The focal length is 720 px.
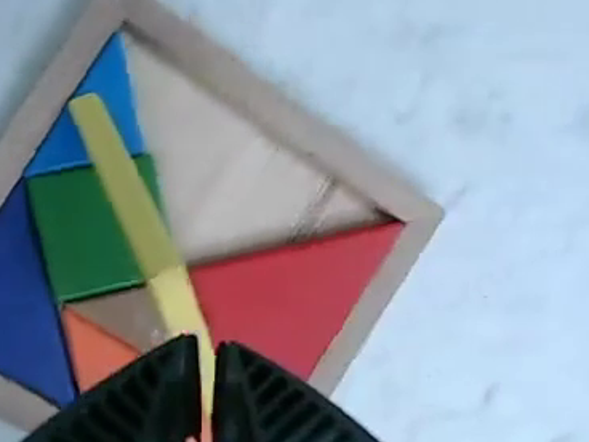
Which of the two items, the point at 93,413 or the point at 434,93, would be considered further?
the point at 434,93

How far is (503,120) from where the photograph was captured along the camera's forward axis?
0.264 metres

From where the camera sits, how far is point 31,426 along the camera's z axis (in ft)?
0.694

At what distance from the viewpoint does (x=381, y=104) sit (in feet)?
0.826

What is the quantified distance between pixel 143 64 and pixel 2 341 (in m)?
0.095

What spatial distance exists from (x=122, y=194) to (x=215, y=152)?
0.111 feet

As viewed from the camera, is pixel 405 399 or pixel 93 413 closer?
pixel 93 413

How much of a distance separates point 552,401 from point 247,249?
12.1 cm

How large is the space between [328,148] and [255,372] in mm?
132

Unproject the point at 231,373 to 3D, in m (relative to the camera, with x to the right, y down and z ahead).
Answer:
(-0.011, 0.026, 0.122)

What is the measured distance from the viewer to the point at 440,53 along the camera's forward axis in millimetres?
260

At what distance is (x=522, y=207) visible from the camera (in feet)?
0.861

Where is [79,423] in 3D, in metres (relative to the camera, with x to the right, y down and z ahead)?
(-0.032, 0.030, 0.105)

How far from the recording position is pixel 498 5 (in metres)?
0.267

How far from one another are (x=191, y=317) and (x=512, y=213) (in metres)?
0.119

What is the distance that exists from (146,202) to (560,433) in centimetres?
16.4

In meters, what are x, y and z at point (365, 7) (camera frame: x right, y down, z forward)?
(0.023, -0.071, 0.252)

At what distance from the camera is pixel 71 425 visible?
0.105m

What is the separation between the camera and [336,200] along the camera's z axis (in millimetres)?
245

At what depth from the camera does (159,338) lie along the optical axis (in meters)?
0.223

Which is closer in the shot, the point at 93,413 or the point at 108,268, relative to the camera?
the point at 93,413
